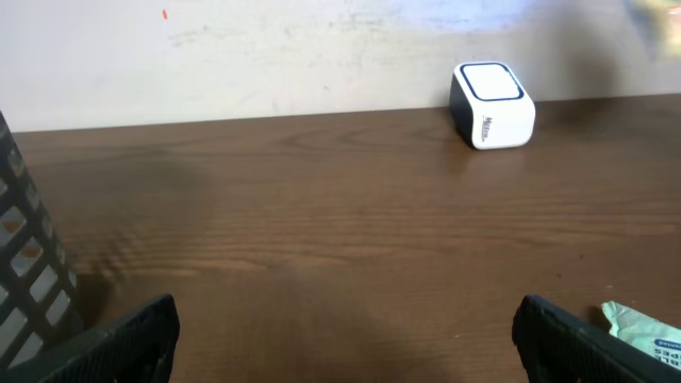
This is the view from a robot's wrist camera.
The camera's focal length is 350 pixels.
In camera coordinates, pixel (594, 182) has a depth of 41.1cm.
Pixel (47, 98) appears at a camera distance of 53.5cm.
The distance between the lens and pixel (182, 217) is 37.4cm.
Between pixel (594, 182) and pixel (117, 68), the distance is 67.8cm.
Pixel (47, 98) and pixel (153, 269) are 42.5cm apart.
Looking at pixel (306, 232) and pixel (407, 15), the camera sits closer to pixel (306, 232).
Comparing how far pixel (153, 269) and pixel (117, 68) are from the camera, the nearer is pixel (153, 269).
